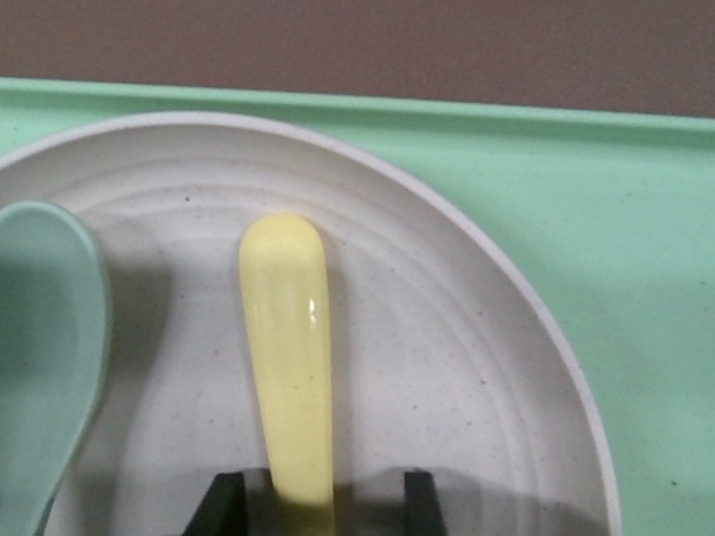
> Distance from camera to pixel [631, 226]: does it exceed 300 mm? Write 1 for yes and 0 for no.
0
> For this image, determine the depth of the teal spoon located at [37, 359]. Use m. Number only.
0.150
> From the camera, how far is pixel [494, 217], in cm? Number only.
16.1
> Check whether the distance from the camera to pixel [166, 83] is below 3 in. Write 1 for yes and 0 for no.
0
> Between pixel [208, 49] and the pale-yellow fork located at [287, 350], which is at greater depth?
pixel [208, 49]
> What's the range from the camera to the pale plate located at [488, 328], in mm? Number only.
153
